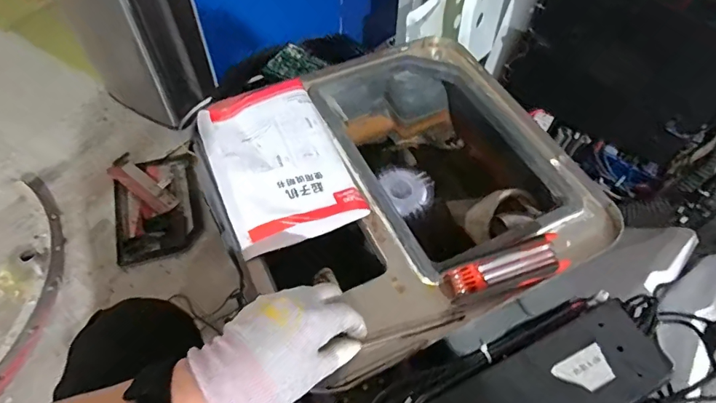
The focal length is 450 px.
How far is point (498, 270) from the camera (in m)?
0.416
